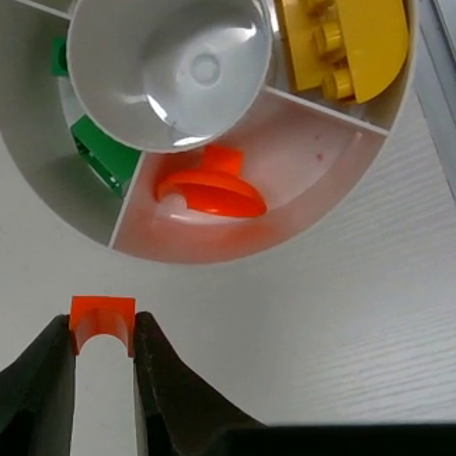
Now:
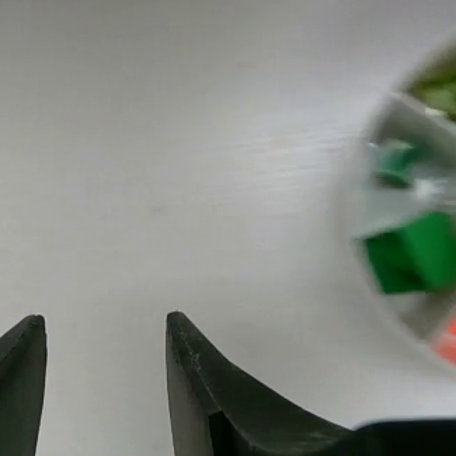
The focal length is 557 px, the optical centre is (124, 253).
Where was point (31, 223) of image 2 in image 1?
out of view
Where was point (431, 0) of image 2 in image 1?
out of view
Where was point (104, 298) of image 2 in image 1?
out of view
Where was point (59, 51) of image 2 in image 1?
out of view
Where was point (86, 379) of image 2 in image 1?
out of view
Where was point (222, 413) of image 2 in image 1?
on the gripper
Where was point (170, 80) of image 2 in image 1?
out of view
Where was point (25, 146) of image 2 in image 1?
out of view
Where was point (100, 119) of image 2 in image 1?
out of view
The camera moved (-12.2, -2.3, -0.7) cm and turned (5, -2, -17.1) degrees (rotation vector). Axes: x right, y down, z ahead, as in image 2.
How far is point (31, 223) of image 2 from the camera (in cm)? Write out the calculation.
Match in image 1: out of view, so can't triangulate
Estimated depth: about 38.1 cm
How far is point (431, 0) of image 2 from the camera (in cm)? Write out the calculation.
Match in image 1: out of view, so can't triangulate
Estimated depth: about 29.2 cm
